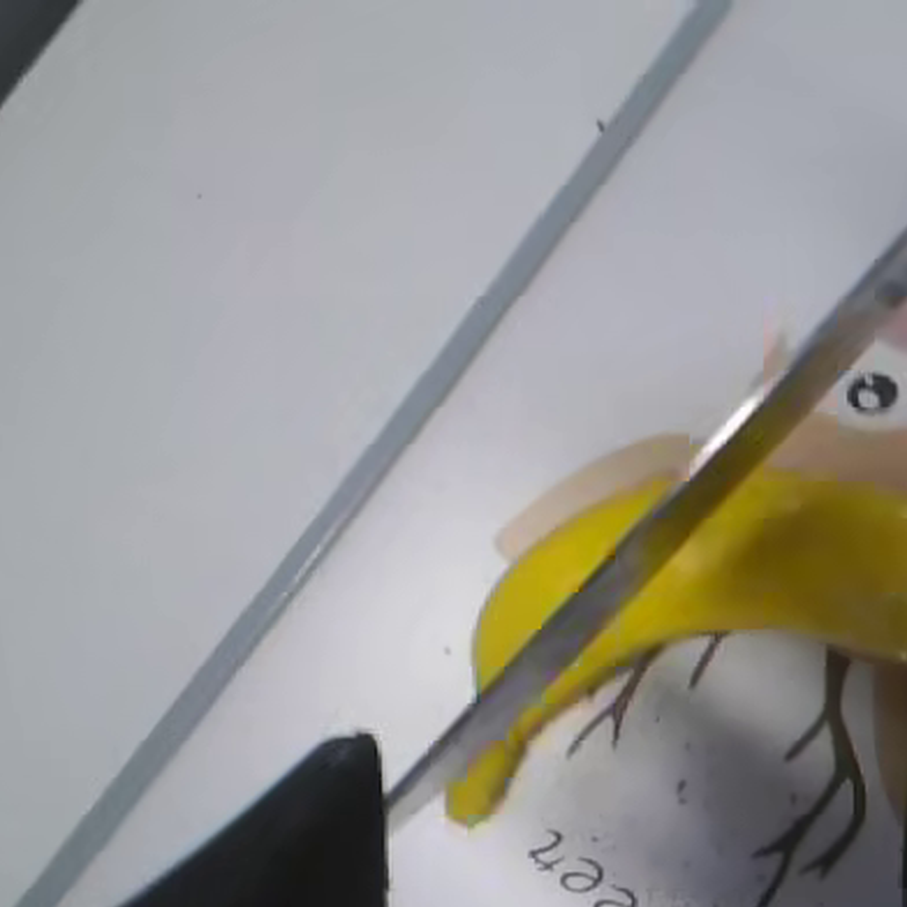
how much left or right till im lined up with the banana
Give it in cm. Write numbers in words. right by four centimetres
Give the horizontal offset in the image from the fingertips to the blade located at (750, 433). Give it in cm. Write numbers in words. right by three centimetres
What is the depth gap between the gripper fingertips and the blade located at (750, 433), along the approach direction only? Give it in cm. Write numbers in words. fifteen centimetres
